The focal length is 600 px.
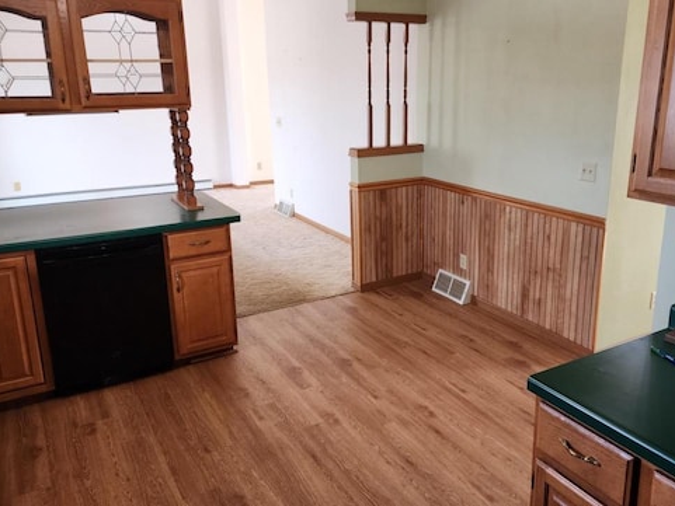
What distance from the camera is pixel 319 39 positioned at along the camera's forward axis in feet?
19.6

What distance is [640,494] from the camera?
130 centimetres

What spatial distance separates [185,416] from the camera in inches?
121

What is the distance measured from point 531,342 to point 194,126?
6483 millimetres

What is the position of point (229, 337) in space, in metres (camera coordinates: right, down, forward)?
(-0.66, 0.51, 3.70)

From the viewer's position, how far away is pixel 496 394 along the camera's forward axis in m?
3.17

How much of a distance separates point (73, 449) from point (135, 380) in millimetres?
649

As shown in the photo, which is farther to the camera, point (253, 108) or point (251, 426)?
point (253, 108)

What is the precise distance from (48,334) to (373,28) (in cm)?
351

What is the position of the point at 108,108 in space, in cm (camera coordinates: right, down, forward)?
(-120, -76, 323)

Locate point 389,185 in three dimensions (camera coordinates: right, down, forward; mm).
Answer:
(411, -529, 4666)

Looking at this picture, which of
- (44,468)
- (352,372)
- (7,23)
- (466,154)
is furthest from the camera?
(7,23)

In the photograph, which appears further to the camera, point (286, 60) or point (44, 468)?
point (286, 60)

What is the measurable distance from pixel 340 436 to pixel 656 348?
1617 mm

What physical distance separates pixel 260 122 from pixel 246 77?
2.23 ft

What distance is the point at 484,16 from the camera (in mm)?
3898

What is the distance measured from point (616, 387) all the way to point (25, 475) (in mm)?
2445

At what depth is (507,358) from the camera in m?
3.57

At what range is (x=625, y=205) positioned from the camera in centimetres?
315

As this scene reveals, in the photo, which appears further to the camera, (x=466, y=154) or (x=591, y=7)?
(x=466, y=154)

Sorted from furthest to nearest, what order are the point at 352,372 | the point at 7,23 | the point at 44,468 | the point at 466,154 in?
the point at 7,23, the point at 466,154, the point at 352,372, the point at 44,468

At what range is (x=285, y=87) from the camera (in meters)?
6.91

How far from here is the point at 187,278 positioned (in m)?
3.45
